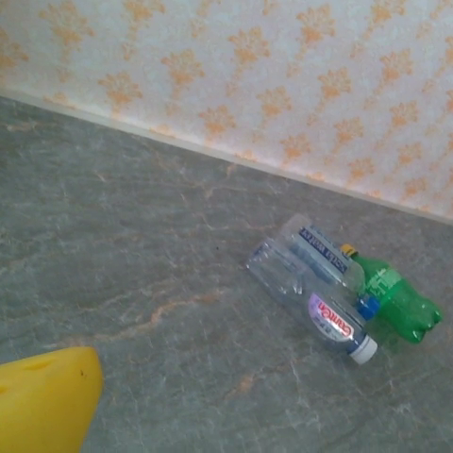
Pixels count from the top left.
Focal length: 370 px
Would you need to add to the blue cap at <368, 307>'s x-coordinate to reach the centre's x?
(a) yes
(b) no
b

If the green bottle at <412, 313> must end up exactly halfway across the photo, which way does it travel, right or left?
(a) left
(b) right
a

